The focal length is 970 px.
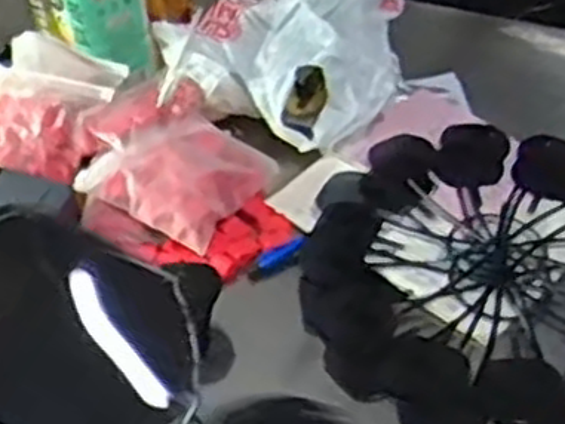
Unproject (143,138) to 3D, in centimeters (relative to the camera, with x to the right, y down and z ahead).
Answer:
(-12.7, -6.7, 87.5)

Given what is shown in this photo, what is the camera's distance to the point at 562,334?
773 mm

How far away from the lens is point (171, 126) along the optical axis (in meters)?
0.892

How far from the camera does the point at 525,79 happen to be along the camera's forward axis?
1106 mm

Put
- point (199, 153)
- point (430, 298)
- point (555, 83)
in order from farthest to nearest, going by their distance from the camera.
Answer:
point (555, 83), point (199, 153), point (430, 298)

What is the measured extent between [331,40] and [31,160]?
30.1cm

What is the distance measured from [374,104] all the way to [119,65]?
25.2 cm

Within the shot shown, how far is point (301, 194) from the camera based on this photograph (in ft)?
2.997

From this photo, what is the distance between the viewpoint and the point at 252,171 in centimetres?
89.1

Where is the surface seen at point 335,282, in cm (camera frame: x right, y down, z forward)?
(4.6, 6.1, 84.9)

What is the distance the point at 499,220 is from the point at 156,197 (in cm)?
29.7

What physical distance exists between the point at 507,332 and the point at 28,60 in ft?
1.714

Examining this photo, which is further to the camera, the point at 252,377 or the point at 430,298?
the point at 252,377

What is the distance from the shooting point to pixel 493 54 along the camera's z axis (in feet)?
3.588

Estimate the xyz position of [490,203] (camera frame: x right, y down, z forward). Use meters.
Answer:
(0.189, -0.008, 0.889)

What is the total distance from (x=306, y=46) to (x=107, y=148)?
0.211 m

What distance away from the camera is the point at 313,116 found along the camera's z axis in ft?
3.141

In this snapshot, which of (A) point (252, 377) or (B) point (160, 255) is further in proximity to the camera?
(A) point (252, 377)

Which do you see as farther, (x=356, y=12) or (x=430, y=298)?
(x=356, y=12)

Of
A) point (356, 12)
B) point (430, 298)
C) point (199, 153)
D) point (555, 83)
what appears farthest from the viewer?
point (555, 83)

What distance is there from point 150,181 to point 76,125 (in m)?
0.109

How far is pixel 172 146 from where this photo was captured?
88.0 centimetres

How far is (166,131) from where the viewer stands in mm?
888
